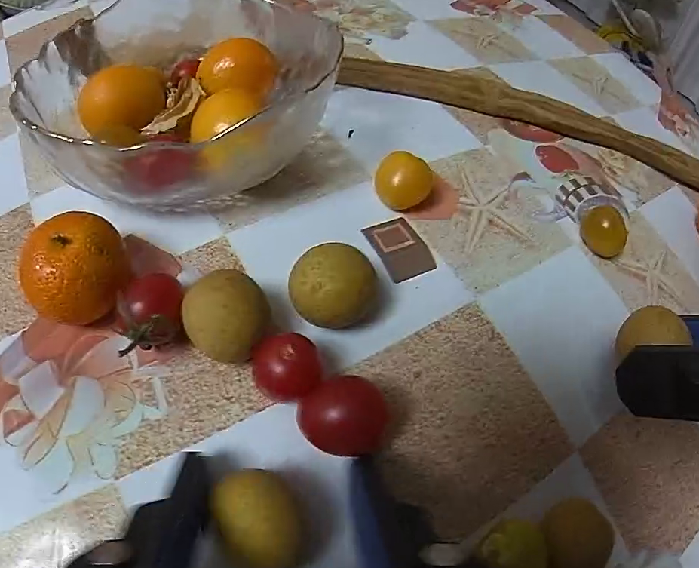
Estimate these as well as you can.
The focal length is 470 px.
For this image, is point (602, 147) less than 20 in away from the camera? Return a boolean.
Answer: True
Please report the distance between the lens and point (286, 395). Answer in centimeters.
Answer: 12.2 cm.
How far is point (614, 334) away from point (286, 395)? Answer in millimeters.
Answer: 133 mm.
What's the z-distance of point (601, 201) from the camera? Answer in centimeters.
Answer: 21.0 cm.
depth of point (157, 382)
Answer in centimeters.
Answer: 13.0 cm.
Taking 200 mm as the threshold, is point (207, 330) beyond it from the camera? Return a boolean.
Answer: False
